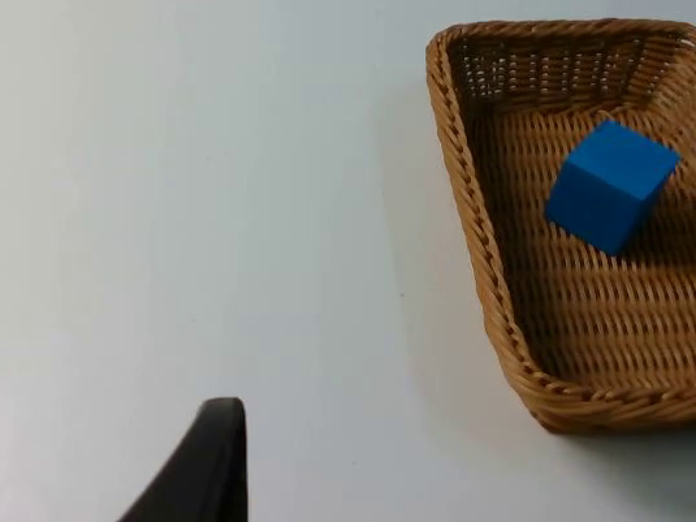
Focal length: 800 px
Input: What's the actual width across the blue cube?
A. 3 cm B. 1 cm C. 11 cm D. 6 cm
Output: D. 6 cm
